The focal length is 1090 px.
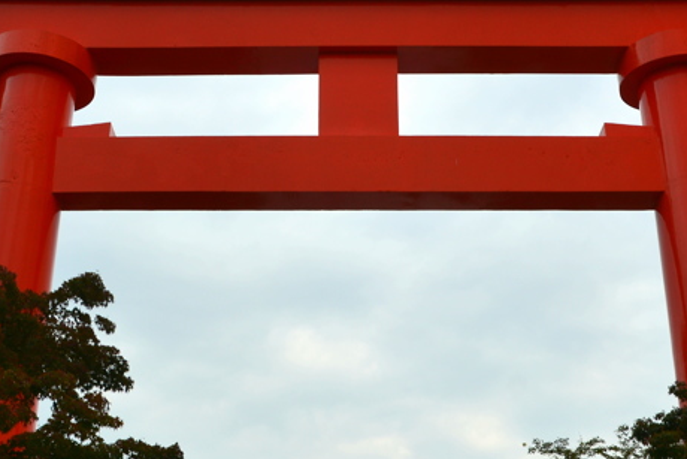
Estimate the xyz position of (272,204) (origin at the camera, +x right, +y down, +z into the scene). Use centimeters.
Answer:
(-81, -28, 1261)

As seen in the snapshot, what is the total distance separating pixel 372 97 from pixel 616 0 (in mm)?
3289

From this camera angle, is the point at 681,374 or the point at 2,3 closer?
the point at 681,374

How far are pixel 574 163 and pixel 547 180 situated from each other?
0.38 metres

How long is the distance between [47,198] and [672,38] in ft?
24.7

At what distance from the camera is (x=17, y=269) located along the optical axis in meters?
11.8

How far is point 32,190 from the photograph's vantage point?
40.4 ft

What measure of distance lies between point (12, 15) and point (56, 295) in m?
5.40

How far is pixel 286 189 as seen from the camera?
40.4 feet

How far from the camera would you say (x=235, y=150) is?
12.6 metres

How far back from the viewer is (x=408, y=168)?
1232 cm

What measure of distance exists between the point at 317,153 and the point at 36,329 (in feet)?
14.6

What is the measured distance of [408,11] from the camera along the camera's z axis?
534 inches

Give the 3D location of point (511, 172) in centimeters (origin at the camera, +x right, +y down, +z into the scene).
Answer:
(190, -63, 1234)

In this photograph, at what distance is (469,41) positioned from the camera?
528 inches

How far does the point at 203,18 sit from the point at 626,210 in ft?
18.5

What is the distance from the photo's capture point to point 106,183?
1248 centimetres

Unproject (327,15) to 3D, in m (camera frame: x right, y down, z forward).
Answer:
(-0.19, -2.60, 13.60)

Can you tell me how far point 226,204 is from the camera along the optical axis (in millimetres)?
12616
